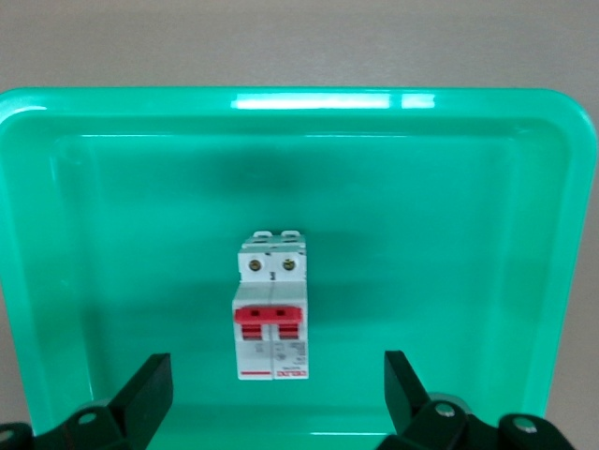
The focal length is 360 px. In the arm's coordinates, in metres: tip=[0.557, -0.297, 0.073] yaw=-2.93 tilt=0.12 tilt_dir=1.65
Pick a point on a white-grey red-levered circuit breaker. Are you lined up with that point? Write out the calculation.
White-grey red-levered circuit breaker: at (271, 300)
Where the gripper would land: (279, 343)
Error right in the picture: about -0.003 m
Error up in the picture: about 0.022 m
Picture right, in the arm's axes = (cos(yaw), sin(yaw)) = (cos(-2.93), sin(-2.93)) = (-0.978, -0.210)
Picture up, in the arm's axes = (-sin(yaw), cos(yaw)) = (0.210, -0.978)
Move = error right * picture right + error up * picture up = -0.003 * (-0.978, -0.210) + 0.022 * (0.210, -0.978) = (0.008, -0.021) m
New position = tip + move = (0.557, -0.297) + (0.008, -0.021) = (0.565, -0.318) m
Length of the move = sqrt(0.008^2 + (-0.021)^2) = 0.022 m
Lined up (within 0.02 m)? 0.022 >= 0.02, so no
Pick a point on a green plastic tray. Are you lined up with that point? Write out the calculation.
Green plastic tray: at (435, 202)
Where the gripper would land: (279, 343)
Error right in the picture: about 0.094 m
Error up in the picture: about 0.058 m
Picture right, in the arm's axes = (cos(yaw), sin(yaw)) = (cos(-2.93), sin(-2.93)) = (-0.978, -0.210)
Picture up, in the arm's axes = (-sin(yaw), cos(yaw)) = (0.210, -0.978)
Move = error right * picture right + error up * picture up = 0.094 * (-0.978, -0.210) + 0.058 * (0.210, -0.978) = (-0.080, -0.076) m
New position = tip + move = (0.557, -0.297) + (-0.080, -0.076) = (0.477, -0.373) m
Length of the move = sqrt((-0.080)^2 + (-0.076)^2) = 0.110 m
Lined up (within 0.02 m)? 0.110 >= 0.02, so no
